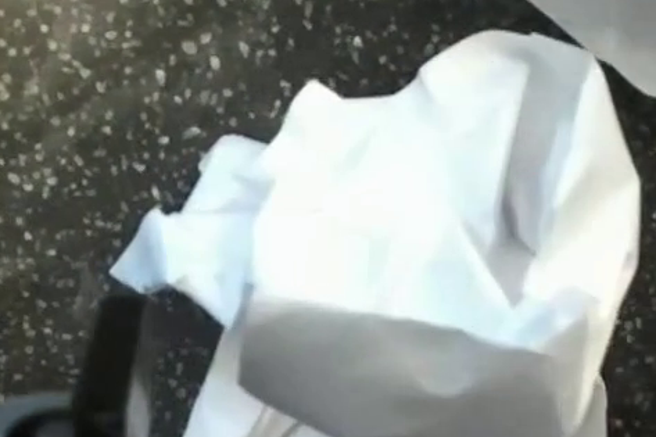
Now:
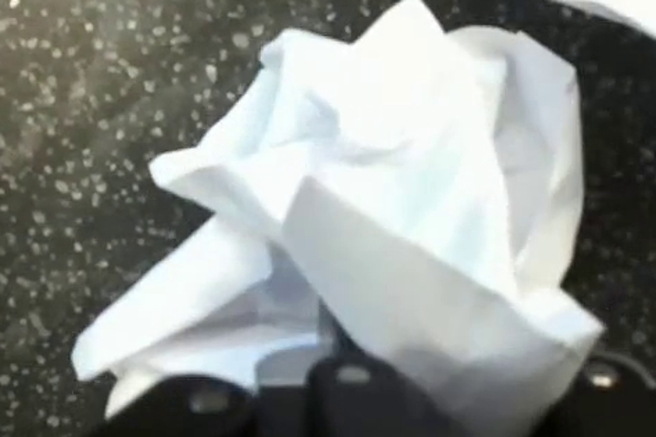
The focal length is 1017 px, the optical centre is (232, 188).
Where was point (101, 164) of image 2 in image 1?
[52, 158]
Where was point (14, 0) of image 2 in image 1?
out of view
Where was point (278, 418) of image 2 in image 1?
on the gripper
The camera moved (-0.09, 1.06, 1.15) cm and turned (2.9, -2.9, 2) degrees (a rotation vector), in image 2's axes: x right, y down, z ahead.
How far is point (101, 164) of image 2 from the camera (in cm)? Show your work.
In image 1: (52, 158)
Lens distortion: small
Without the rotation = (52, 158) rotated by (-2.9, 2.9, -2) degrees = (105, 215)
Parallax in y = 215 − 164 = 51 px
Pixels from centre = 215 − 188 = 27 px
Depth = (focal length × move down − pixels from centre × move ahead) ÷ parallax = (1017 × 1.06 − 27 × 1.15) ÷ 51 = (1078.02 − 31.05) ÷ 51 = 1046.97 ÷ 51 = 20.5 cm
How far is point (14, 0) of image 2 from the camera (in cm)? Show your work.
In image 1: out of view, so can't triangulate
Depth ≈ 19.9 cm
